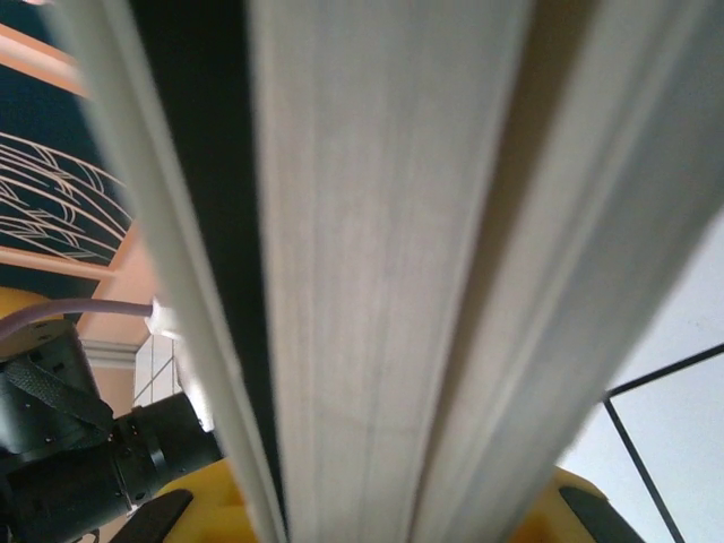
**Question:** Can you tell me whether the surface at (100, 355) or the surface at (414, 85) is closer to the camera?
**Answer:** The surface at (414, 85)

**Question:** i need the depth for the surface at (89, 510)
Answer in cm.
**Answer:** Around 24.9 centimeters

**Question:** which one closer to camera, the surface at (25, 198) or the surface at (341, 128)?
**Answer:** The surface at (341, 128)

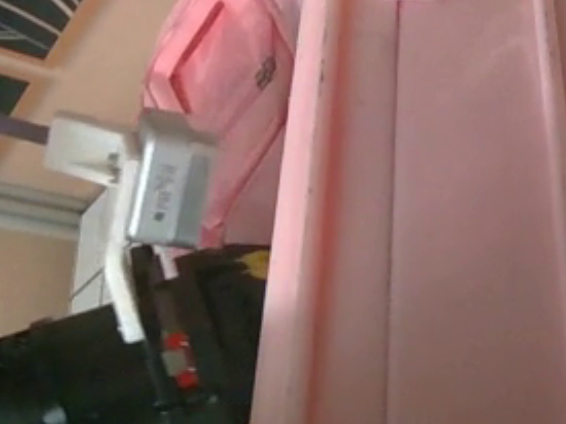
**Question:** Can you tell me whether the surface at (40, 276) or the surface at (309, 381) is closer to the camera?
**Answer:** The surface at (309, 381)

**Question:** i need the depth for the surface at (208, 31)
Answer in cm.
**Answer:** Around 51.9 centimeters

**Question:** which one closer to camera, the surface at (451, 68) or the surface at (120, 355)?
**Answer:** The surface at (451, 68)

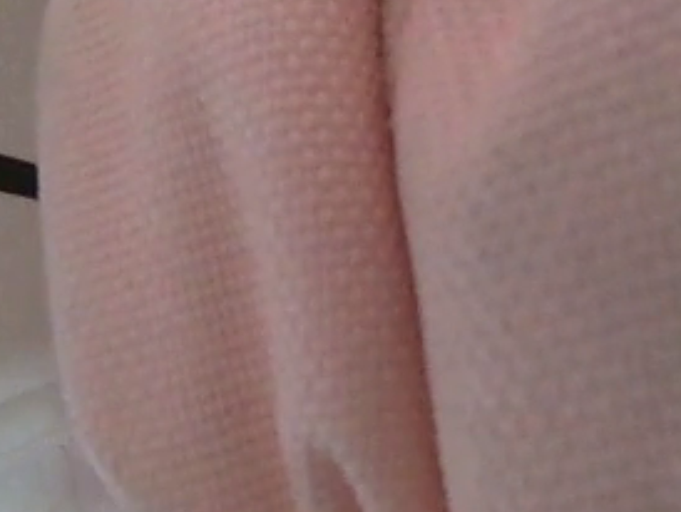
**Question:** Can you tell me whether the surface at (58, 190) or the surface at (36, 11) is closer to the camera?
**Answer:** The surface at (58, 190)

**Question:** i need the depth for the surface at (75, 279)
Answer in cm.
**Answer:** Around 7.5 centimeters

